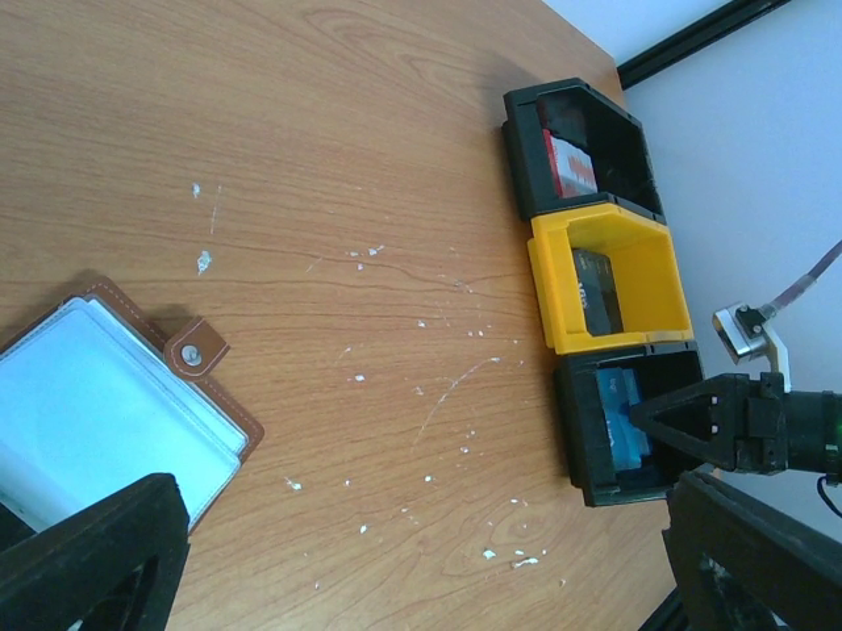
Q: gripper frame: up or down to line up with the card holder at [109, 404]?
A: down
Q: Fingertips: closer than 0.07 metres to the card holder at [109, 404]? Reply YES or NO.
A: NO
